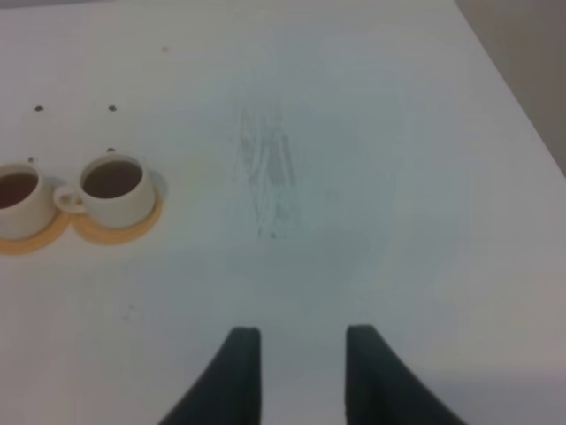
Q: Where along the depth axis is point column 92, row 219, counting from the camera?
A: 40.4cm
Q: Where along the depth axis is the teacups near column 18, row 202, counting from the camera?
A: 39.6cm
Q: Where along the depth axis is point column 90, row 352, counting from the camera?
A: 34.7cm
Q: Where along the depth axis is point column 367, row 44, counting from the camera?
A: 57.0cm
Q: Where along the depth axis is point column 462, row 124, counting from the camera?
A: 48.6cm
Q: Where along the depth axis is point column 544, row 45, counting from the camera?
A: 55.9cm
